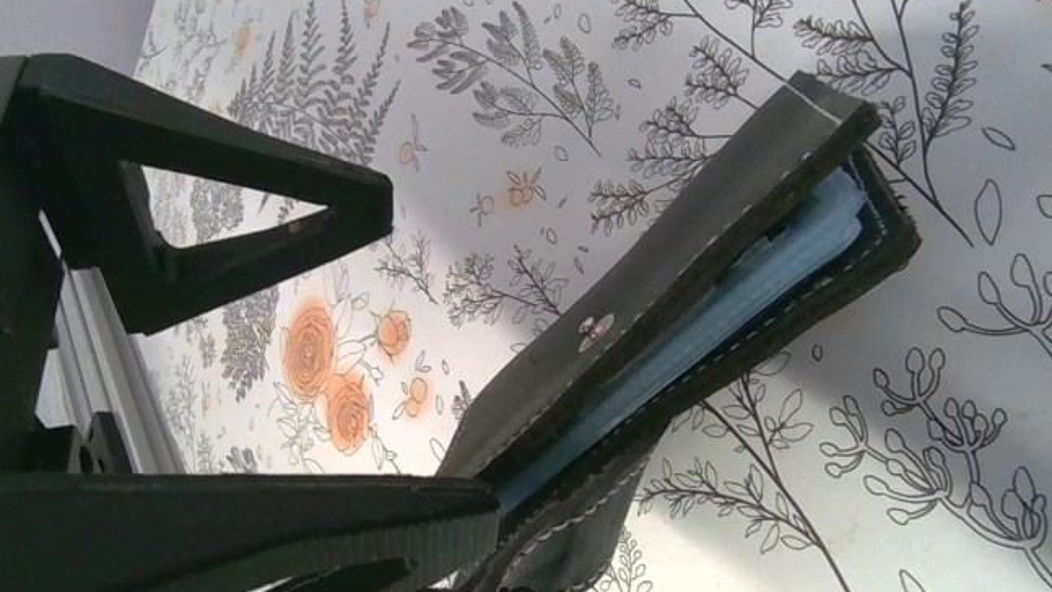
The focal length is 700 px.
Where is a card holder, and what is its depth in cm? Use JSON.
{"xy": [781, 235], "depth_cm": 9.0}
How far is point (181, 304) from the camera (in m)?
0.178
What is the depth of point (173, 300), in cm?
17.7
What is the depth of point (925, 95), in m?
0.132
